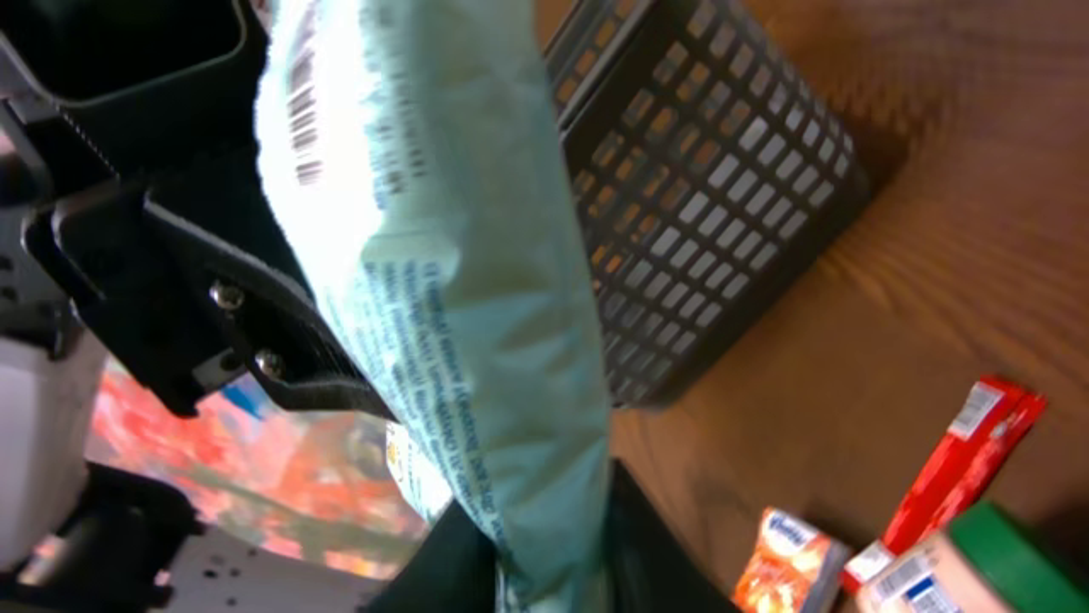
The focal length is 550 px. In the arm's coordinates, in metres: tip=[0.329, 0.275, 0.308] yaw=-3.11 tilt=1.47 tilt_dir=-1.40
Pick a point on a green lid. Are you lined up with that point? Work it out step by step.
Green lid: at (1026, 579)
Going straight down, the gripper lands: below the picture
Offset right in the picture ~ -0.003 m
Offset up in the picture ~ 0.069 m
Picture right, in the arm's axes = (cos(yaw), sin(yaw)) = (cos(-3.11), sin(-3.11)) = (-1.000, -0.032)
Picture up, in the arm's axes = (-sin(yaw), cos(yaw)) = (0.032, -1.000)
Move = offset right * picture right + offset up * picture up = -0.003 * (-1.000, -0.032) + 0.069 * (0.032, -1.000) = (0.005, -0.069) m
Target = tip + move = (0.329, 0.275) + (0.005, -0.069) = (0.334, 0.206) m
Distance to move = sqrt(0.005**2 + (-0.069)**2) = 0.069 m
Lined up (within 0.02 m)? 0.069 >= 0.02, so no
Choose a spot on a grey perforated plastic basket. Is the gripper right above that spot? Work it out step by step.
Grey perforated plastic basket: at (717, 176)
Going straight down, the gripper lands: below the picture
Offset right in the picture ~ 0.011 m
Offset up in the picture ~ 0.371 m
Picture right, in the arm's axes = (cos(yaw), sin(yaw)) = (cos(-3.11), sin(-3.11)) = (-1.000, -0.032)
Picture up, in the arm's axes = (-sin(yaw), cos(yaw)) = (0.032, -1.000)
Move = offset right * picture right + offset up * picture up = 0.011 * (-1.000, -0.032) + 0.371 * (0.032, -1.000) = (0.001, -0.371) m
Target = tip + move = (0.329, 0.275) + (0.001, -0.371) = (0.330, -0.096) m
Distance to move = sqrt(0.001**2 + (-0.371)**2) = 0.371 m
Lined up (within 0.02 m)? 0.371 >= 0.02, so no
